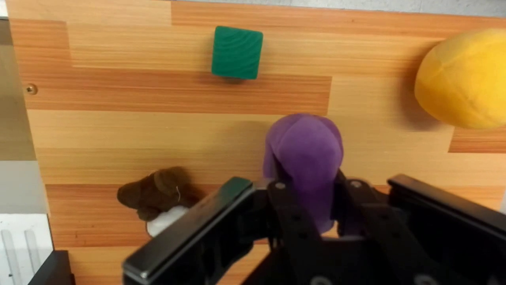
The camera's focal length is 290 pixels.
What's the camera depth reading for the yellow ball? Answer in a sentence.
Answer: Looking through the camera, the yellow ball is about 18.3 cm away.
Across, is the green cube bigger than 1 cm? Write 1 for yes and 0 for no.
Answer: 1
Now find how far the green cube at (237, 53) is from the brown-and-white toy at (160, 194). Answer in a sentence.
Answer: As the crow flies, the brown-and-white toy to the green cube is 11.9 cm.
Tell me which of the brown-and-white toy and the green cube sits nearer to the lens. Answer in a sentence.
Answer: Of the brown-and-white toy and the green cube, the lower depth value goes to the green cube.
